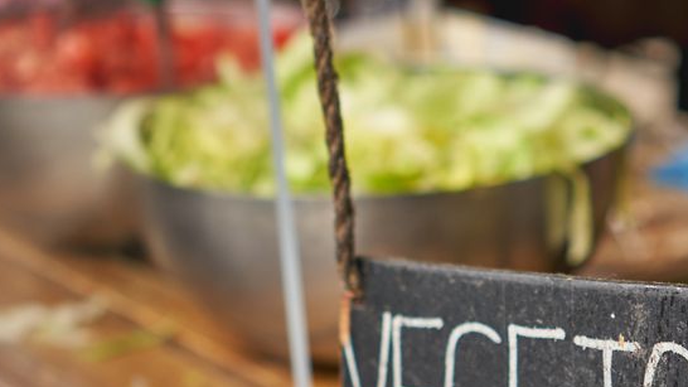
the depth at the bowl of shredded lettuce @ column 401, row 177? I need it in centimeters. about 123.1 centimeters
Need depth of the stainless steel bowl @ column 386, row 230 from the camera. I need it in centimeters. about 118.7 centimeters
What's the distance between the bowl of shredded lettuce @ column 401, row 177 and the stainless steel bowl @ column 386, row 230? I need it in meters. about 0.053 meters
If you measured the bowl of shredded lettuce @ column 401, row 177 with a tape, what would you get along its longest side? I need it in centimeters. about 29.3 centimeters
